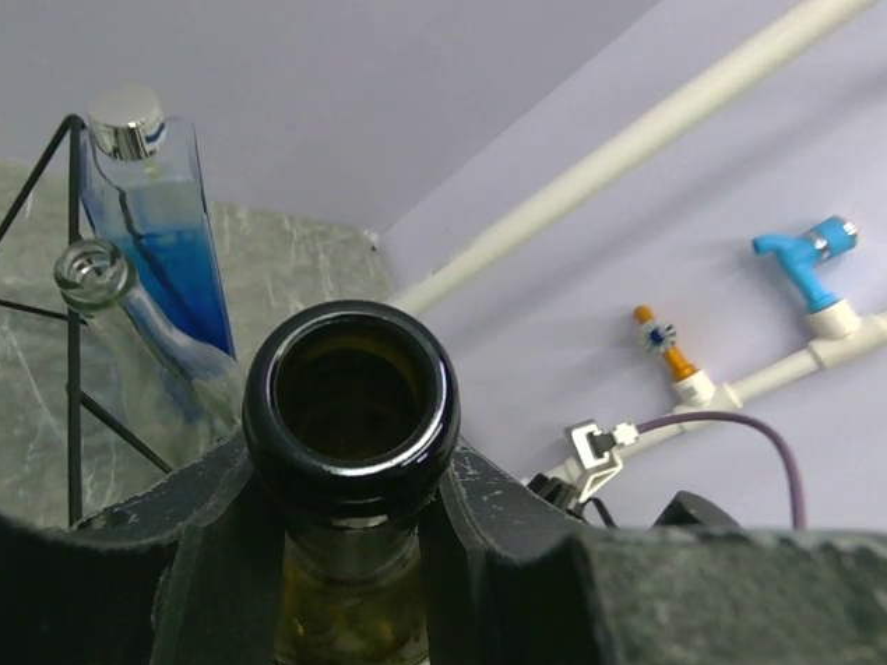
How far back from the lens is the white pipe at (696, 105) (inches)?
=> 13.5 in.
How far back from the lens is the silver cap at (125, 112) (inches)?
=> 11.0 in.
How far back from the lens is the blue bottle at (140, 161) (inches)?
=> 11.6 in.
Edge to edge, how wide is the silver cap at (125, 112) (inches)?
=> 1.3 in.
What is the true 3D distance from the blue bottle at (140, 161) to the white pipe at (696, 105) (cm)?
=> 30.6 cm.
